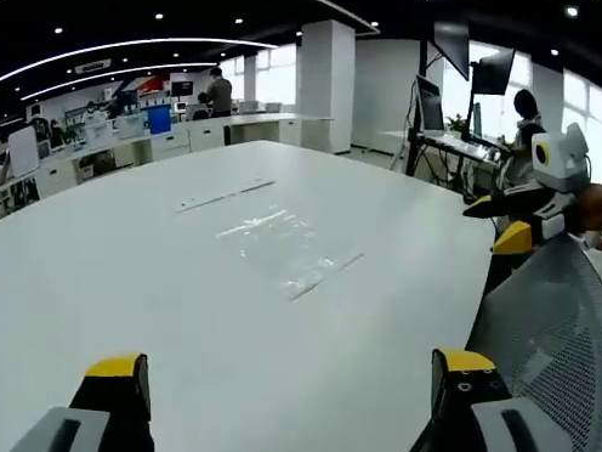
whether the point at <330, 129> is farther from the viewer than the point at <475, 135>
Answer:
yep
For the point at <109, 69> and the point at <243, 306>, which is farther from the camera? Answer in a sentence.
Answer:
When the point at <109, 69> and the point at <243, 306> are compared by camera distance, the farther is the point at <109, 69>.
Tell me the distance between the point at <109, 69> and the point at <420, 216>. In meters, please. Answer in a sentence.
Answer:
The segment joining the point at <109, 69> and the point at <420, 216> has a length of 6.68 m.
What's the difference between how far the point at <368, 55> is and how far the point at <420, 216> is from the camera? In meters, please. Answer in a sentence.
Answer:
Along the optical axis, the point at <368, 55> lies beyond the point at <420, 216> by 3.55 m.
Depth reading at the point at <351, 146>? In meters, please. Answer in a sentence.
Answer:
In camera coordinates, the point at <351, 146> has a depth of 5.01 m.
